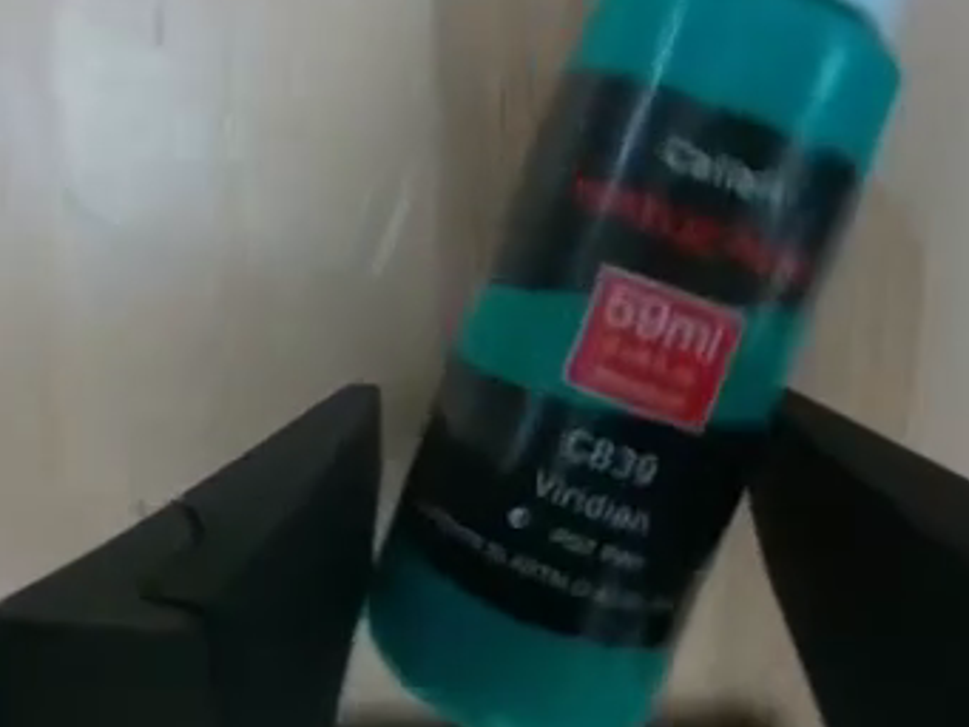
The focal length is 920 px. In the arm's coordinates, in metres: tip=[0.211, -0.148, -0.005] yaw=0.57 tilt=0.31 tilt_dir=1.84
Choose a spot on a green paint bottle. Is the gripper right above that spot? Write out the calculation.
Green paint bottle: at (674, 302)
Where the gripper would land: (582, 413)
Error right in the image ≈ 0.002 m
Error up in the image ≈ 0.016 m
Image right, in the arm's axes = (cos(yaw), sin(yaw)) = (cos(0.57), sin(0.57)) = (0.842, 0.540)
Image up, in the arm's axes = (-sin(yaw), cos(yaw)) = (-0.540, 0.842)
Move = error right × image right + error up × image up = 0.002 × (0.842, 0.540) + 0.016 × (-0.540, 0.842) = (-0.007, 0.015) m
Goal = tip + move = (0.211, -0.148) + (-0.007, 0.015) = (0.204, -0.133) m
Length of the move = √((-0.007)² + 0.015²) = 0.017 m
Lined up (within 0.02 m)? 0.017 < 0.02, so yes
